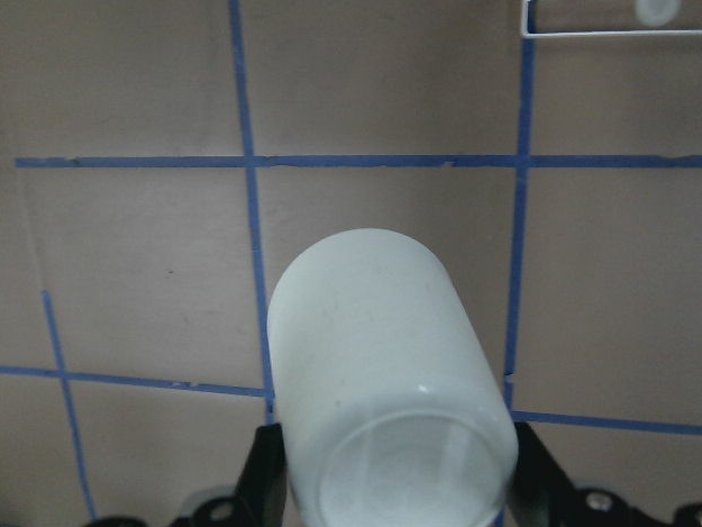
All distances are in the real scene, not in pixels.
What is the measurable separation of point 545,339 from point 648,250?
114 mm

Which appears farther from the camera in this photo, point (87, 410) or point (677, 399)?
point (87, 410)

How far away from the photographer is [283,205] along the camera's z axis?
1.576 ft

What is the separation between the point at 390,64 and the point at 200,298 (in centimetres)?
28.8

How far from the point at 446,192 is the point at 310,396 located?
348mm

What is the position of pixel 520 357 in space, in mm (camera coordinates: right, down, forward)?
(155, 86, 478)

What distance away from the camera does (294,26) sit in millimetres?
432

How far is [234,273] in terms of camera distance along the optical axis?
0.511 meters

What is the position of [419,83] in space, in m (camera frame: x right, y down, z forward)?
(0.056, -0.147, 0.426)

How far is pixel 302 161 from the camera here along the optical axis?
46.4 centimetres

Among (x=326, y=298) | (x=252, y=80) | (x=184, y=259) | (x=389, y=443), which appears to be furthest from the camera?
(x=184, y=259)

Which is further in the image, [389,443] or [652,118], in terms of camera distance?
[652,118]

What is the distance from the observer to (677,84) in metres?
0.390

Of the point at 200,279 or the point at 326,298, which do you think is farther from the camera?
the point at 200,279

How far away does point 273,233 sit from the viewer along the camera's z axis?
1.608 feet

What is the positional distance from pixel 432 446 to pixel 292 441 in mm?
33

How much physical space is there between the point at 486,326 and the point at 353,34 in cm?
27.8

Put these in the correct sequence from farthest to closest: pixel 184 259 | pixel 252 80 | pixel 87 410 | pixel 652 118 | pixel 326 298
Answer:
pixel 87 410, pixel 184 259, pixel 252 80, pixel 652 118, pixel 326 298

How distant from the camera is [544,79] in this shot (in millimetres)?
407

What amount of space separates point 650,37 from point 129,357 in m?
0.565

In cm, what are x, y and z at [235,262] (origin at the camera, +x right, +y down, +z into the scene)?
(-11.2, -0.1, 50.7)

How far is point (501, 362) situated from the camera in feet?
1.586

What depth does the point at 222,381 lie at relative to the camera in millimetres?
551
